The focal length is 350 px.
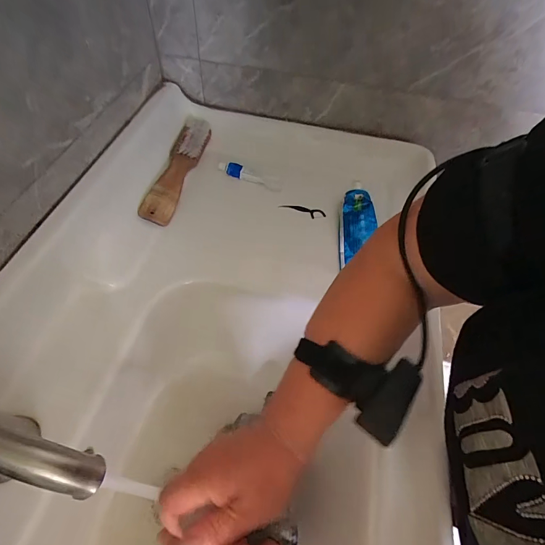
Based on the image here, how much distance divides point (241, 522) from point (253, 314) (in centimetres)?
25.2

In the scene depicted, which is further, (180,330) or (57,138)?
(180,330)

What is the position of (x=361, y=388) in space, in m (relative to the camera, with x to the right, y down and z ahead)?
(0.077, 0.100, 0.301)

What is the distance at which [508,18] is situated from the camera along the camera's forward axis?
0.446 metres

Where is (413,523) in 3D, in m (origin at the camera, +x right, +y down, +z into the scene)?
(0.129, 0.230, 0.318)

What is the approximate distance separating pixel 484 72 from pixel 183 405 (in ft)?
2.044

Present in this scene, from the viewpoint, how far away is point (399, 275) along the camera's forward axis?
0.297 m

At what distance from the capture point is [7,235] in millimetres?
347

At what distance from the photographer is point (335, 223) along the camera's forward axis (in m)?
0.533

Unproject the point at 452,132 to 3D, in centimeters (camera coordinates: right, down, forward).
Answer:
(29.1, -22.6, 56.1)

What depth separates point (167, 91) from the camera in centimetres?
54.0

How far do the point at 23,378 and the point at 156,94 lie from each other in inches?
16.79

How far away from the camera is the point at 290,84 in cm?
53.7

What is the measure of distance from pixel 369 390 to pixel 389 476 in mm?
124

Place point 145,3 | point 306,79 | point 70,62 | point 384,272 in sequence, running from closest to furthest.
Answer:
point 384,272
point 70,62
point 145,3
point 306,79

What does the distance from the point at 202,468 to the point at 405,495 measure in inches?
7.90

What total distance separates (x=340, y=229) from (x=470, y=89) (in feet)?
0.931

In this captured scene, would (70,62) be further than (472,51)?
No

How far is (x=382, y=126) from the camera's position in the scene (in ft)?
1.886

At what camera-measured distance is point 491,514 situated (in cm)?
19.9

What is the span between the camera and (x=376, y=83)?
20.46 inches

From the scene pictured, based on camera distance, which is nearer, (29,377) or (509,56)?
(29,377)

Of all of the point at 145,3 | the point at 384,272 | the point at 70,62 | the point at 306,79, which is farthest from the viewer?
the point at 306,79
